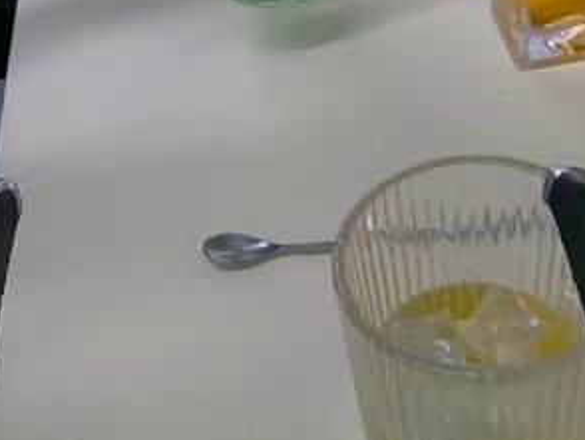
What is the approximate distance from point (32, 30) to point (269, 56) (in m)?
0.158

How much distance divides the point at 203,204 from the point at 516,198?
15.5 cm

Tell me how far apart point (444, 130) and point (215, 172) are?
0.102 meters

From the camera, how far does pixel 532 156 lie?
0.334m

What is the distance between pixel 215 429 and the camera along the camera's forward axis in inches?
10.48

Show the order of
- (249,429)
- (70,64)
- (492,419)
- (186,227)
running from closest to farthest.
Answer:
(492,419) → (249,429) → (186,227) → (70,64)

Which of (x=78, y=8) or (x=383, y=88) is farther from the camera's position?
(x=78, y=8)

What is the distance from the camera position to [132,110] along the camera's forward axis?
0.388 metres

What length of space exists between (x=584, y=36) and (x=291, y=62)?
137 mm

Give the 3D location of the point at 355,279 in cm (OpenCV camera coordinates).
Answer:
(1.6, 1.5, 20.6)

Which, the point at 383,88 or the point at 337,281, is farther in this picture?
the point at 383,88

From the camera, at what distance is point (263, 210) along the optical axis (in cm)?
33.0

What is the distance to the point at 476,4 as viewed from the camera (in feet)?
1.346

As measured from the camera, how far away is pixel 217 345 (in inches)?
11.30

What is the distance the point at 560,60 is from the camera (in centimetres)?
36.9

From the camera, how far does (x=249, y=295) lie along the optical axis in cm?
30.1

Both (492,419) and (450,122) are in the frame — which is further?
(450,122)

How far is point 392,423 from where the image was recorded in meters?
0.205

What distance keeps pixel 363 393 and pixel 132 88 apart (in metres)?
0.243

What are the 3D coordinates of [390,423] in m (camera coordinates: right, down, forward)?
(0.024, 0.051, 0.206)

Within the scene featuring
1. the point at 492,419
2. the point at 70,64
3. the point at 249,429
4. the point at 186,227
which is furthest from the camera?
the point at 70,64

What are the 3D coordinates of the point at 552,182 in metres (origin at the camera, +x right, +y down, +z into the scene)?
(0.035, -0.005, 0.109)

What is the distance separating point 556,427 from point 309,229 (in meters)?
0.148
